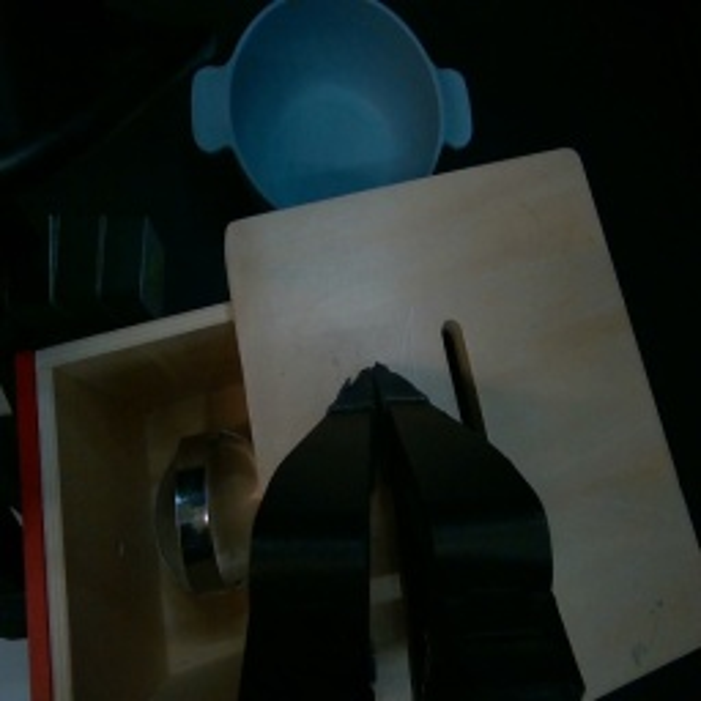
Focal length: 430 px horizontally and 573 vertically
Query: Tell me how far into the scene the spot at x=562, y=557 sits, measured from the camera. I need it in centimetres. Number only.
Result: 13.7
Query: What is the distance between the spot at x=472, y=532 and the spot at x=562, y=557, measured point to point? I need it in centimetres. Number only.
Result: 8.6
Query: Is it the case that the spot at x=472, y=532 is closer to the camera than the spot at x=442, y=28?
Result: Yes.
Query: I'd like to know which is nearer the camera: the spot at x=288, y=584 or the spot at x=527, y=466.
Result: spot at x=288, y=584
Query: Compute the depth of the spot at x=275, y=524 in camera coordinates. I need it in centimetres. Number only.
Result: 7.3
